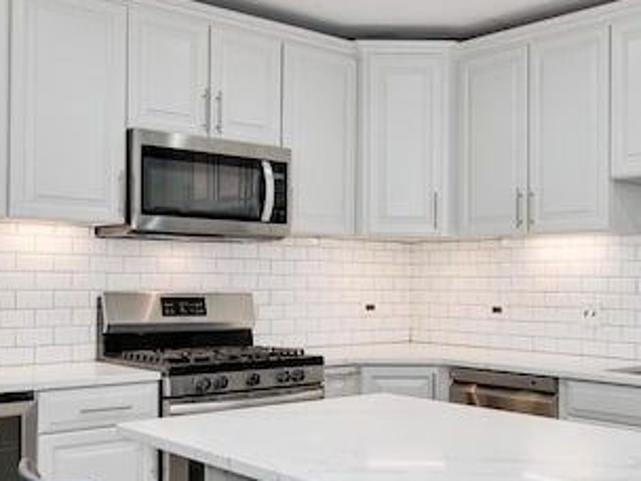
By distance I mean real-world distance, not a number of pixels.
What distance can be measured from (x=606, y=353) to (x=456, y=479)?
9.14ft

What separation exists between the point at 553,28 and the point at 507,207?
83cm

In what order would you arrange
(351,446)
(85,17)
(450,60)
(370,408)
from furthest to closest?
(450,60) > (85,17) > (370,408) > (351,446)

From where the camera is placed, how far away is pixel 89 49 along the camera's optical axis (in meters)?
3.89

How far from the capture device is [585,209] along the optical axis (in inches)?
158

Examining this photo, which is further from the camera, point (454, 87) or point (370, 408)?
point (454, 87)

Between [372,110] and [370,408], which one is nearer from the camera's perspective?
[370,408]

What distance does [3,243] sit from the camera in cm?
393

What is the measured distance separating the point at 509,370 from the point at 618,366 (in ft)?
1.61

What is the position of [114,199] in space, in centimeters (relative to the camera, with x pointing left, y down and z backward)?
(81, -16, -394)

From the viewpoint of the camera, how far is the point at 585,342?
4363mm

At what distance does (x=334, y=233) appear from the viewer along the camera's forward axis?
461cm

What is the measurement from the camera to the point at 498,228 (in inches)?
172

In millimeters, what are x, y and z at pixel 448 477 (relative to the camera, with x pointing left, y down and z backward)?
(-233, 437, -1713)

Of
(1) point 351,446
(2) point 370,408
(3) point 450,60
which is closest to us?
(1) point 351,446

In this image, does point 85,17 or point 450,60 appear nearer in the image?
point 85,17

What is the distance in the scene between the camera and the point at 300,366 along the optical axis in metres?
4.05

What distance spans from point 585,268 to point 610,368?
2.14 ft

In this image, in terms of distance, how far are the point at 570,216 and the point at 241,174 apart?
1.45m

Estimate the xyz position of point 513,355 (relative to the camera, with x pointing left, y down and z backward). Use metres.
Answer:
(-0.91, 0.54, -4.40)

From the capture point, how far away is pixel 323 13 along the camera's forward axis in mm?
4522

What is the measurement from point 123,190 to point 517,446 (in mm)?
2384

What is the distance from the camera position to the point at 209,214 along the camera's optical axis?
13.7ft
